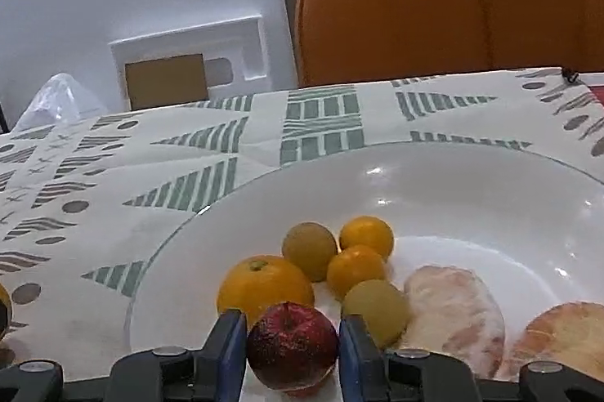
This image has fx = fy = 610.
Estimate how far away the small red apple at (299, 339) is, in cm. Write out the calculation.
Physical size ≈ 1.9 cm
Opposite edges: (264, 384), (320, 314)
Size in pixels = sqrt((320 - 264)^2 + (384 - 314)^2) = 90 px
Depth = focal length * physical size / size in pixels = 610 * 1.9 / 90 = 12.9 cm
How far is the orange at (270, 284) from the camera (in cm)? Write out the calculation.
Physical size ≈ 3.6 cm
Opposite edges: (216, 303), (303, 274)
Size in pixels = sqrt((303 - 216)^2 + (303 - 274)^2) = 92 px
Depth = focal length * physical size / size in pixels = 610 * 3.6 / 92 = 23.9 cm
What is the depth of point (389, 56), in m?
0.69
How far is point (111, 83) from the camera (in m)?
1.81
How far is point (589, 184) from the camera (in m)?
0.25
